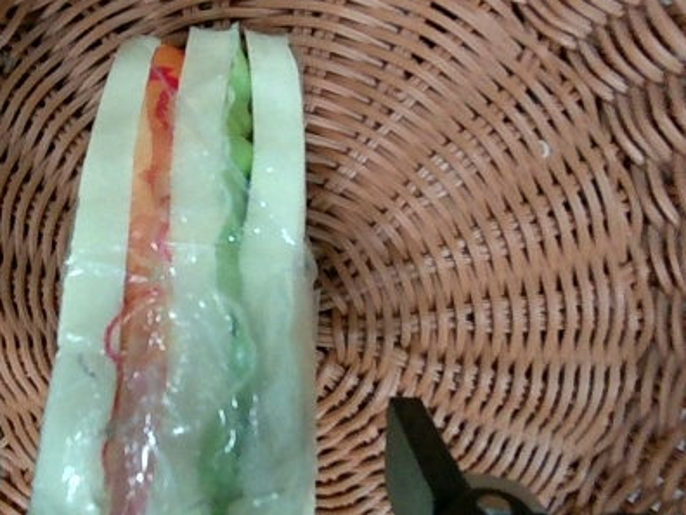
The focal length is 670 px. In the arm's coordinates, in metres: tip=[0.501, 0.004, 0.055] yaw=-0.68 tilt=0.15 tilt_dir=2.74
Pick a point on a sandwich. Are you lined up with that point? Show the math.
Sandwich: pixel (193, 290)
Where the gripper would land: (197, 408)
Gap right in the image ≈ 0.006 m
Gap up in the image ≈ 0.039 m
Image right, in the arm's axes = (cos(yaw), sin(yaw)) = (cos(-0.68), sin(-0.68)) = (0.778, -0.629)
Image up, in the arm's axes = (-sin(yaw), cos(yaw)) = (0.629, 0.778)
Move = gap right · image right + gap up · image up = 0.006 · (0.778, -0.629) + 0.039 · (0.629, 0.778) = (0.029, 0.027) m
Goal = tip + move = (0.501, 0.004) + (0.029, 0.027) = (0.530, 0.031) m
Distance to move = √(0.029² + 0.027²) = 0.040 m
Lined up (within 0.02 m)? 0.040 ≥ 0.02, so no
